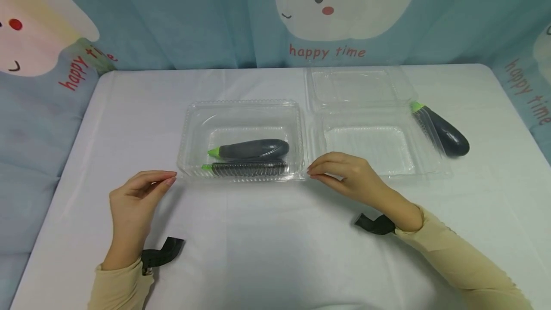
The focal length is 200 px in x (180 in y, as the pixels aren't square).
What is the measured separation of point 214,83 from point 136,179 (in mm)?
321

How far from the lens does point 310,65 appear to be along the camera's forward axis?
1.616ft

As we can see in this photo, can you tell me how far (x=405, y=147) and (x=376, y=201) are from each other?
0.729 feet

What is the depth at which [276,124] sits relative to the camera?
17.54 inches

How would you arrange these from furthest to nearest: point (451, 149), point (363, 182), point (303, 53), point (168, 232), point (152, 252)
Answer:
point (303, 53) → point (451, 149) → point (168, 232) → point (152, 252) → point (363, 182)

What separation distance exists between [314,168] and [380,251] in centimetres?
21.1

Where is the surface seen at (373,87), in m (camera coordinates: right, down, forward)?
(0.230, -0.185, 0.497)

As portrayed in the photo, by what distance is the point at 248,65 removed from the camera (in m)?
0.510

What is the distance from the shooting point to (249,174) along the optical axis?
40.5 centimetres

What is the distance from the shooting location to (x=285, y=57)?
1.628 ft

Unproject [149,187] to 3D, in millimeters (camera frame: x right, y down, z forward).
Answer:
(-215, 59, 326)

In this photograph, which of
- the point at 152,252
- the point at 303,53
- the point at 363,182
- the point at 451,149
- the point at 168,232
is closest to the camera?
the point at 363,182

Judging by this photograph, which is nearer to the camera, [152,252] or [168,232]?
[152,252]

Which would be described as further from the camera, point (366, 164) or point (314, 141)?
point (314, 141)

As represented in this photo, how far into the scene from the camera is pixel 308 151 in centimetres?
42.8

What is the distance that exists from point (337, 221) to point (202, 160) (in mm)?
294

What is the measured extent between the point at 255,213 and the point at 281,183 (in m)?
0.080

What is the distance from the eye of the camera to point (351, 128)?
17.67 inches

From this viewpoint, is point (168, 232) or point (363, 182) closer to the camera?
point (363, 182)

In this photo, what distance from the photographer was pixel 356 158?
28.5 centimetres

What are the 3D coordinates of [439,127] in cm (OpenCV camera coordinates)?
(33.1, -6.5, 41.9)

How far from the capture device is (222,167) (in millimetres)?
407

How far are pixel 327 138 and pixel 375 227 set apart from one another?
211mm
